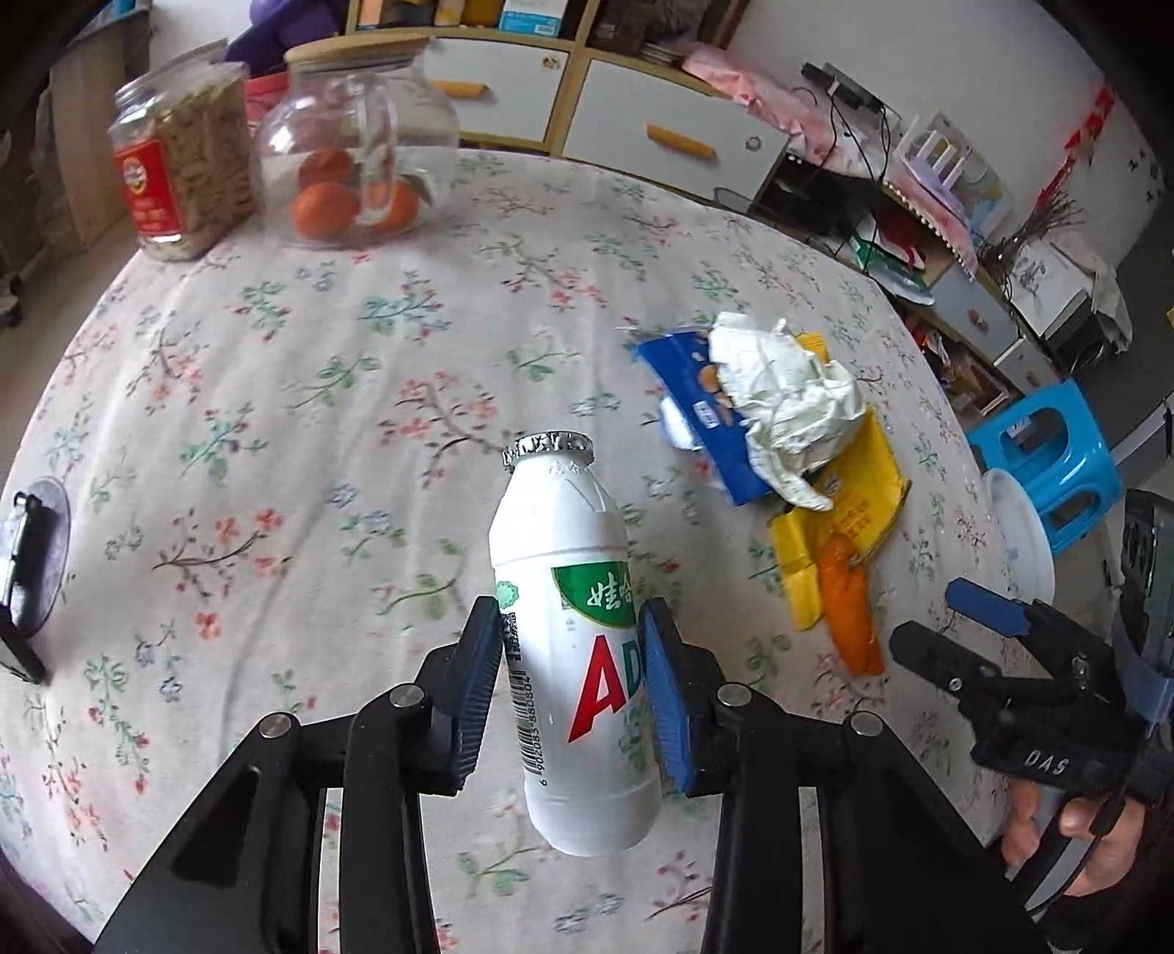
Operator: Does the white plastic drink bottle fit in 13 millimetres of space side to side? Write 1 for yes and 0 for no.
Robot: 0
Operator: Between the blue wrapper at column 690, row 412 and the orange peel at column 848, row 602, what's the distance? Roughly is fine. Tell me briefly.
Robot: Roughly 110 millimetres in a straight line.
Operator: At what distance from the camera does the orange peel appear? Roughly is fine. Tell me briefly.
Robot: 165 millimetres.
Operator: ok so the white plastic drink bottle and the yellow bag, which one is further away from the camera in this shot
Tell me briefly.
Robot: It would be the yellow bag.
